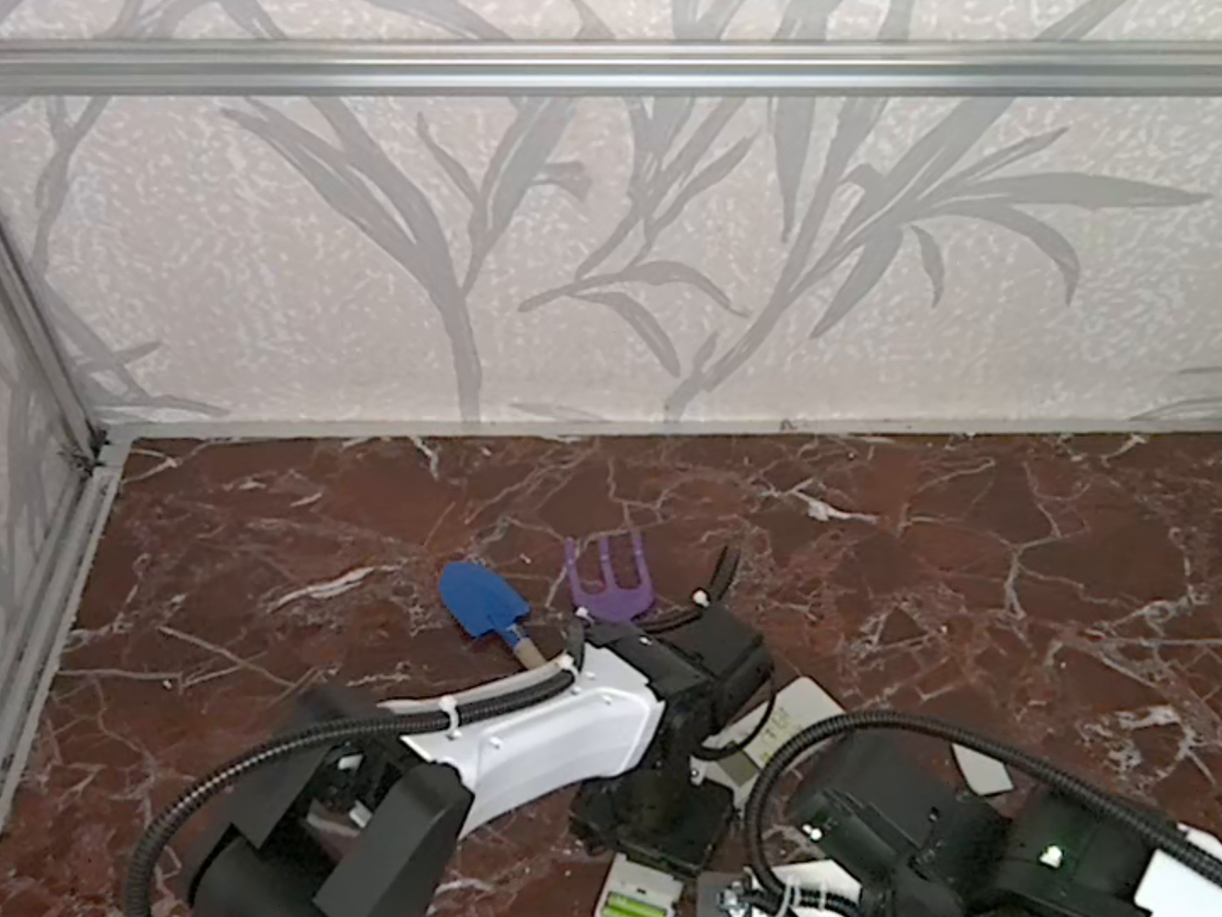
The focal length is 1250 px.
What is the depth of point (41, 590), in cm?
119.1
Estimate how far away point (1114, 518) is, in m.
1.193
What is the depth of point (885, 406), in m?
1.276
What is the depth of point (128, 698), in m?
1.057
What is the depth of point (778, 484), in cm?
121.3
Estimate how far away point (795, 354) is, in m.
1.227
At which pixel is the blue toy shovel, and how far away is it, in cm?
(482, 603), 111.1 cm
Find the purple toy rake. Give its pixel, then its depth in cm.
(610, 600), 111.8 cm
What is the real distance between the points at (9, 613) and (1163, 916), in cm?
103.5
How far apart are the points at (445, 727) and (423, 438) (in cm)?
71.1
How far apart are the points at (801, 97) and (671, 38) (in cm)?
12.3
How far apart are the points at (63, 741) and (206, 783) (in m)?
0.612
